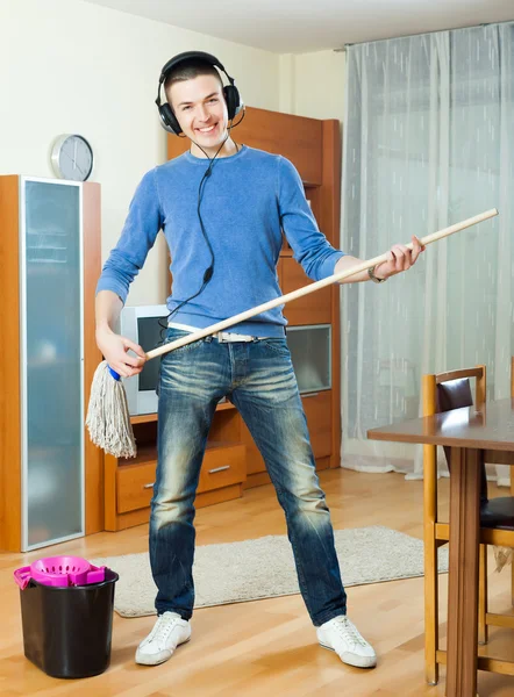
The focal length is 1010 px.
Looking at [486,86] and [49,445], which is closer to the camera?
[49,445]

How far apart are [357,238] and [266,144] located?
780 mm

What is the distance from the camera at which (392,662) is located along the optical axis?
2.65 metres

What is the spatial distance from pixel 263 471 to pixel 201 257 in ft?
9.40

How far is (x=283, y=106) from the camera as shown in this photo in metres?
5.90

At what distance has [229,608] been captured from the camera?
3.17 meters

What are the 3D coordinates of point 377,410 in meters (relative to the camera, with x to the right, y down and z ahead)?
(0.67, 0.35, 5.61)

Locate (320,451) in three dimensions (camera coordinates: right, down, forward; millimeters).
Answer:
(356, 578, 5641)

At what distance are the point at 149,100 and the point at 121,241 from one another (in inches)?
98.9

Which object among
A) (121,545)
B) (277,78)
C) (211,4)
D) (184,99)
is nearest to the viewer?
(184,99)

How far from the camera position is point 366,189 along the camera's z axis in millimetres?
5555

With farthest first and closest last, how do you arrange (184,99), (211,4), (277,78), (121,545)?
1. (277,78)
2. (211,4)
3. (121,545)
4. (184,99)

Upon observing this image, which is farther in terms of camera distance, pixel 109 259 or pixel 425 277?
pixel 425 277

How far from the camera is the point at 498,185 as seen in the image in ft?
17.1

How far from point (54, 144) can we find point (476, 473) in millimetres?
2883

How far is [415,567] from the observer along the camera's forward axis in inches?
141

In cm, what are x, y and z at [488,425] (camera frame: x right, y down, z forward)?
(50, 17, 217)

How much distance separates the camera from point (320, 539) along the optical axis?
2594mm

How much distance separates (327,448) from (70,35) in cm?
262

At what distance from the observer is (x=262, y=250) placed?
255cm

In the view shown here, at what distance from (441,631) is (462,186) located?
2.95 meters

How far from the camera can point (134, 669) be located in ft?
8.61
